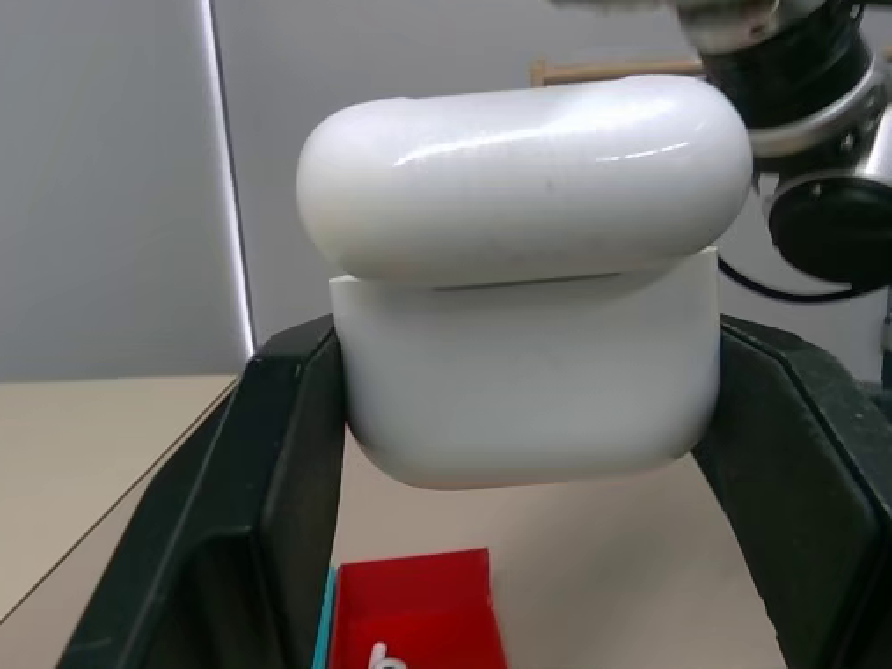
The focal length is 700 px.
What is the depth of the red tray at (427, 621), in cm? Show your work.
Real size ≈ 7.7 cm
Endpoints: (335, 616), (496, 626)
Apparent size = √((496 − 335)² + (626 − 616)²) = 161 px
Distance = focal length × real size / apparent size = 700 × 7.7 / 161 = 33.5 cm
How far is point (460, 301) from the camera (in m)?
0.084
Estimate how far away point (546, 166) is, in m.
0.073
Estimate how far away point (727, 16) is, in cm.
24.7
